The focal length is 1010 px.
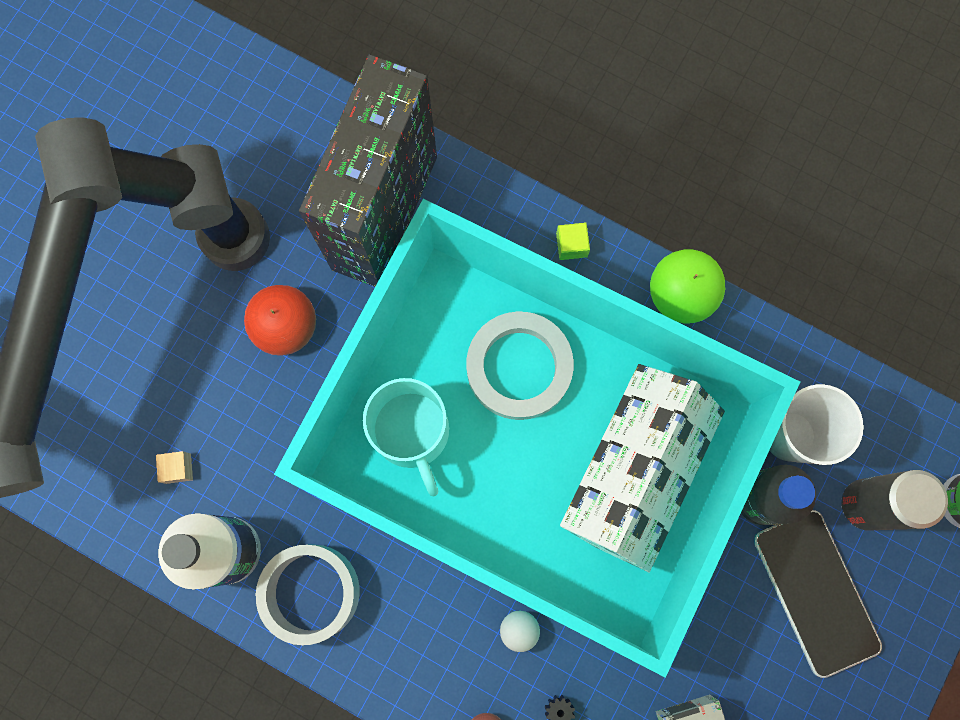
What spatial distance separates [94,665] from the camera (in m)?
1.718

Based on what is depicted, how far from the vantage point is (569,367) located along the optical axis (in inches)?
41.12

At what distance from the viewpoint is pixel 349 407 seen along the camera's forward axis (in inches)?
41.81

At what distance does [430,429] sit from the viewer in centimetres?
105.3

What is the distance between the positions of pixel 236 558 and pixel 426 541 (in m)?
0.180

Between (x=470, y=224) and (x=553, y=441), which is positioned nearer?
(x=470, y=224)

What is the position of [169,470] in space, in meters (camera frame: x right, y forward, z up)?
(-0.316, 1.026, -0.113)

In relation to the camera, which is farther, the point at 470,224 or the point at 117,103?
the point at 117,103

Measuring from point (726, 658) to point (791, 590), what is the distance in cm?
9.5

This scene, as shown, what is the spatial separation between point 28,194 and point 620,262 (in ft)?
2.147

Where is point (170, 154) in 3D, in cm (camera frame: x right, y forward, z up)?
(-28.3, 91.9, 18.8)

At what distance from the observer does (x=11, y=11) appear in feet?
3.768

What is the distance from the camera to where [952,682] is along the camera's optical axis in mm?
1199

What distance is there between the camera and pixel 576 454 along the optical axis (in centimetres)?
105.2

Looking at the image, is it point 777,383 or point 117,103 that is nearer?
point 777,383

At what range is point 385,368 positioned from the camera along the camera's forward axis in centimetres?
106.9

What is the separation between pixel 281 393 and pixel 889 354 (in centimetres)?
120.4
